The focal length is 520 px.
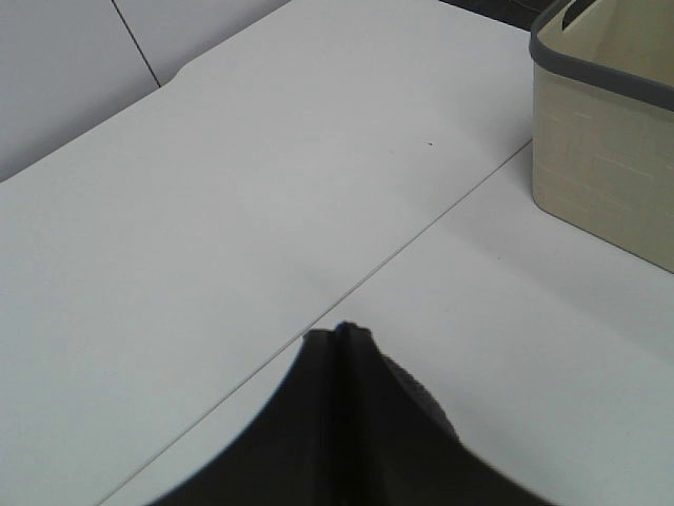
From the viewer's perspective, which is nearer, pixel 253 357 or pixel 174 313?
pixel 253 357

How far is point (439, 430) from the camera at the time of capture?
0.078 m

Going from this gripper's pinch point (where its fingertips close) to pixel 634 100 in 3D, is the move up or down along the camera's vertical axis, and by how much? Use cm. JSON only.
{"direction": "up", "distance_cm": 13.2}

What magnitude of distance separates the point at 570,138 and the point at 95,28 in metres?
0.743

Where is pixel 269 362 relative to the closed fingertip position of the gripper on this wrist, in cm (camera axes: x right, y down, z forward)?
(-6.8, 10.5, 42.0)

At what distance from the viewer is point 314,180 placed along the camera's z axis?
69.6 cm

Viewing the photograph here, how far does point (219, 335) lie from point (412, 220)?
257 millimetres

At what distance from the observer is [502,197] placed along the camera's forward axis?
612mm

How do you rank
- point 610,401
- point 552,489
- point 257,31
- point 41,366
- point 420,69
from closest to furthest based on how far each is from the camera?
point 552,489 < point 610,401 < point 41,366 < point 420,69 < point 257,31

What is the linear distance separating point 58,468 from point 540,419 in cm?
46.0

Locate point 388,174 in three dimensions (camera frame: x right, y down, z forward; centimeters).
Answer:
(6.9, -7.2, 67.4)

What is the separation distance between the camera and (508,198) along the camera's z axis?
61.0 centimetres

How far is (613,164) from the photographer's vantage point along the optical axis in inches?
18.39

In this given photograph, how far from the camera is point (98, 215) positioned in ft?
2.436

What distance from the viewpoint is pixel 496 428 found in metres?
0.455

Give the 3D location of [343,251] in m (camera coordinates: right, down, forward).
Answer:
(0.010, 0.025, 0.611)

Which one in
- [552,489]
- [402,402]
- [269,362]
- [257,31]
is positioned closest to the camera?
[402,402]

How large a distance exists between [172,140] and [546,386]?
0.630 meters

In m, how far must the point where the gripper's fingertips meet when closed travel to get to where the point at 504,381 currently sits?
0.405

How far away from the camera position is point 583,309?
0.507m

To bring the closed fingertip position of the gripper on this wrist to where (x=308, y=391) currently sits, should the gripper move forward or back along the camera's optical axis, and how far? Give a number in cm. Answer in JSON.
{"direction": "back", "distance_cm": 3.2}

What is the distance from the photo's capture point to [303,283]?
0.594 meters

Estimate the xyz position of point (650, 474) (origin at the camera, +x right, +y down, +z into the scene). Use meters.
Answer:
(0.247, 0.192, 0.410)

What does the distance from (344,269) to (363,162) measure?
172mm

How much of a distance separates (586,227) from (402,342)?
9.05 inches

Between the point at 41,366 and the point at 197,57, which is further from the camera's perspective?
the point at 197,57

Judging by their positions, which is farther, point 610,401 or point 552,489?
point 610,401
